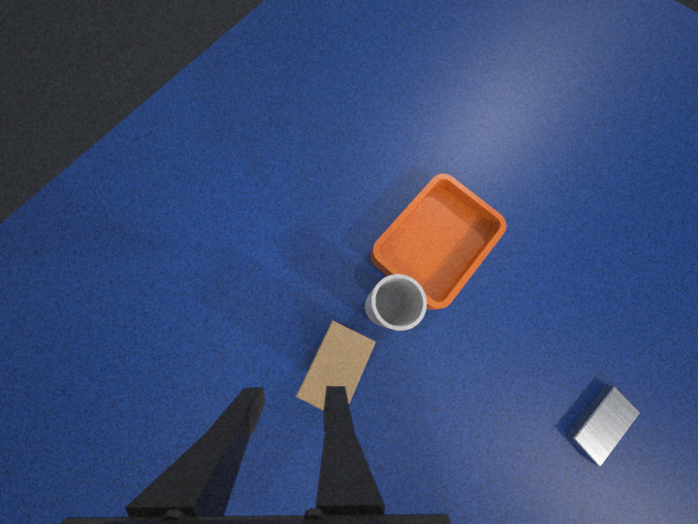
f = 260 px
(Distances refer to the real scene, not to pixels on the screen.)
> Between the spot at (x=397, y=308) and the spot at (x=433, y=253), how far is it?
approx. 6.3 centimetres
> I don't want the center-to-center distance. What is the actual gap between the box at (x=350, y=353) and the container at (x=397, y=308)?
approx. 1.3 centimetres
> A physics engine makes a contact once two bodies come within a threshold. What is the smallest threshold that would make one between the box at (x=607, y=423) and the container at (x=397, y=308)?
approx. 16.9 centimetres
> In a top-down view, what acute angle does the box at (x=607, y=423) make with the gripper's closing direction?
approx. 39°
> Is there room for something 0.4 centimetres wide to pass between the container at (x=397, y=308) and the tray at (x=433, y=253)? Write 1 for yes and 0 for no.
1
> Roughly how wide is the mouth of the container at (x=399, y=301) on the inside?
approx. 3.4 centimetres
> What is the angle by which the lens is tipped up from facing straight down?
approx. 14°
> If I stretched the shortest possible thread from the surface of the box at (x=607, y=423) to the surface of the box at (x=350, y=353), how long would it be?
approx. 19.1 centimetres
